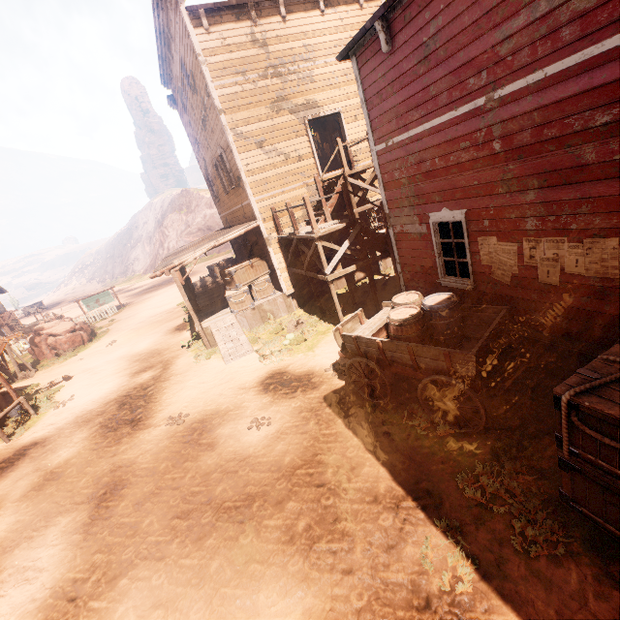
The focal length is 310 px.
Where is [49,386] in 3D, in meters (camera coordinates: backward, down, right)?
(-15.05, 3.69, -12.63)

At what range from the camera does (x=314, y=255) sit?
1050 cm

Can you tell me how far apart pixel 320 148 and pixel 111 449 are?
20.7 metres

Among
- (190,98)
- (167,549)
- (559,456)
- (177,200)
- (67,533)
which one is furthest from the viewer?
(177,200)

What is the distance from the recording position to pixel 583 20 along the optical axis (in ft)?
11.7

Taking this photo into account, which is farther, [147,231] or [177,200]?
[147,231]

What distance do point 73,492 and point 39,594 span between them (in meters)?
2.39

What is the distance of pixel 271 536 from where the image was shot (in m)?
4.79

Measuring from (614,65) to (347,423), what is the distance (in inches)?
257

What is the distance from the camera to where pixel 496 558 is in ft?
12.1

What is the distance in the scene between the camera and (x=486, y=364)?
5.22 m

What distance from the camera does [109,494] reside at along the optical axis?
6.78m

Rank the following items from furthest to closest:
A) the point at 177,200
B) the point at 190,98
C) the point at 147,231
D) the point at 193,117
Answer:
1. the point at 147,231
2. the point at 177,200
3. the point at 193,117
4. the point at 190,98

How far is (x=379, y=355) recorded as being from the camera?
620 cm

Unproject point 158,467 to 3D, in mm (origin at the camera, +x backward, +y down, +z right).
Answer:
(-7109, 3610, -3477)

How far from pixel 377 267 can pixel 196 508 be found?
12.0 m

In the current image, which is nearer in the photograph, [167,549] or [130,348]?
[167,549]

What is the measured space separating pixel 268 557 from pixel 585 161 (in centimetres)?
699

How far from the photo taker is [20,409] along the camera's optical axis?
12.6 m

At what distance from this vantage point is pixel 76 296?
200ft

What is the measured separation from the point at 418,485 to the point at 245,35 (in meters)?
14.5

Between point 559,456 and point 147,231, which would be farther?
point 147,231

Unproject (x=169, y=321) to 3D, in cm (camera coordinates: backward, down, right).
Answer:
(-1958, 70, -890)
